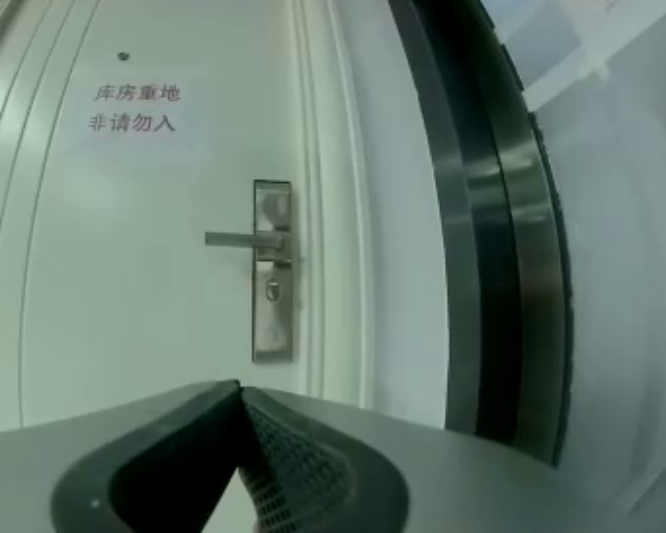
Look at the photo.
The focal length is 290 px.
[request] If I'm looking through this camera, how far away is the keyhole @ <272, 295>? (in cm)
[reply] 51.3 cm
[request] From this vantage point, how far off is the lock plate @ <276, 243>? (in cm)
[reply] 46.8 cm
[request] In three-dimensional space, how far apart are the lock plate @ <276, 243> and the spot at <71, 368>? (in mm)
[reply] 424 mm
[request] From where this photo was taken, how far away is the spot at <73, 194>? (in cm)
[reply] 39.2 cm
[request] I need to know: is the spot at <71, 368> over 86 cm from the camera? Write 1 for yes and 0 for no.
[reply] 0
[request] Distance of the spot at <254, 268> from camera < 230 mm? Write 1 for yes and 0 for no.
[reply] 0
